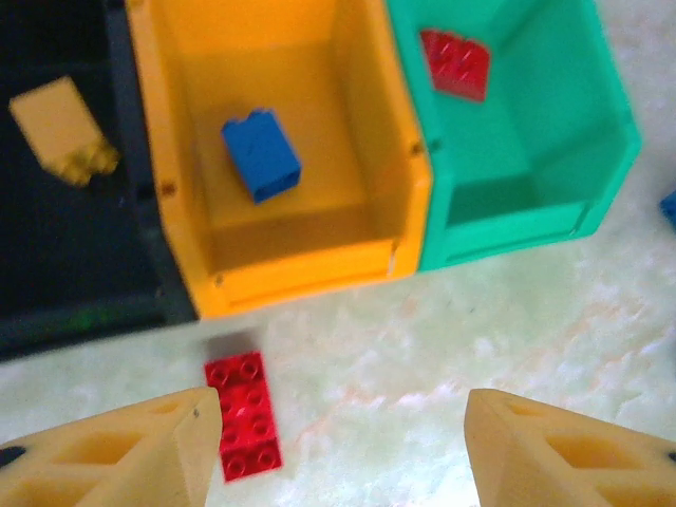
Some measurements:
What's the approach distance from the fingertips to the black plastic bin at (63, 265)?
0.130 metres or so.
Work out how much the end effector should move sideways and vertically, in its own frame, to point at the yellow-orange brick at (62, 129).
It's 0.148 metres left and 0.024 metres up.
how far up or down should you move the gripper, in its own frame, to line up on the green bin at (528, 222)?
For the arm to point straight at the green bin at (528, 222), its up/down shift in the tool frame is 0.029 metres down.
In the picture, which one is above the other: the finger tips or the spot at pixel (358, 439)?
In the picture, the finger tips are above the spot at pixel (358, 439).
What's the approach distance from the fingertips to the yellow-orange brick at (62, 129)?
0.147 metres or so.
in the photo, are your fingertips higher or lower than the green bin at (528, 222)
The fingertips are lower in the photo.
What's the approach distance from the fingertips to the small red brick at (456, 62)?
0.233 metres or so.
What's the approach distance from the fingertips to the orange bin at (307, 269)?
0.115 metres or so.
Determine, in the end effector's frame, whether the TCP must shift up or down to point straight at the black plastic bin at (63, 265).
Move down.
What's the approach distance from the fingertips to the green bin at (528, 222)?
0.152 metres or so.
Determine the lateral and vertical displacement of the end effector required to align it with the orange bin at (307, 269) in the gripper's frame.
To center the orange bin at (307, 269) on the tool axis, the gripper moves 0.019 metres left and 0.040 metres down.
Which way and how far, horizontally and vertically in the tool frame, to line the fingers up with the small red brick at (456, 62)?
It's 0.073 metres right and 0.049 metres up in the gripper's frame.
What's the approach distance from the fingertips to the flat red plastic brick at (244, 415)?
0.081 metres or so.
